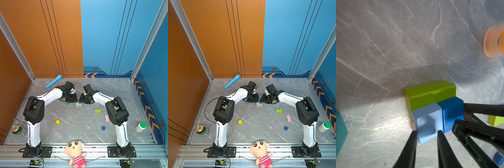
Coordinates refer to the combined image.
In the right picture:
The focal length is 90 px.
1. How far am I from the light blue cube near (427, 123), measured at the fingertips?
1.2 cm.
